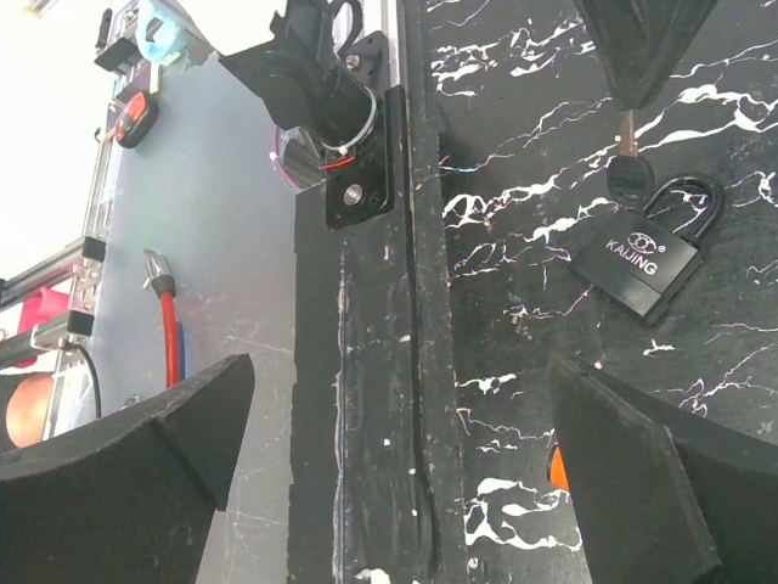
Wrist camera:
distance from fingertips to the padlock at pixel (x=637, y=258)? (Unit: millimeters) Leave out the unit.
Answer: 194
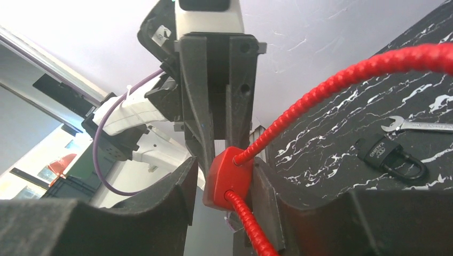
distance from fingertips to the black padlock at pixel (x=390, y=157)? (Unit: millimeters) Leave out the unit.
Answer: 363
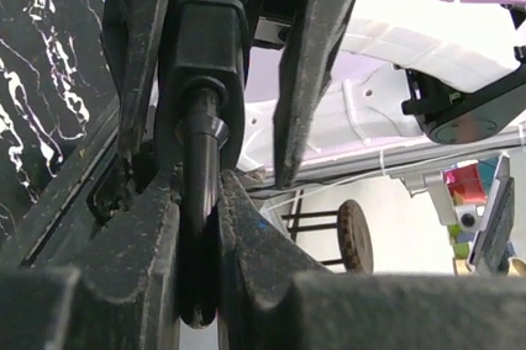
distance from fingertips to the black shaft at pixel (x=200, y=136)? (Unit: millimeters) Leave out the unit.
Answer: 20
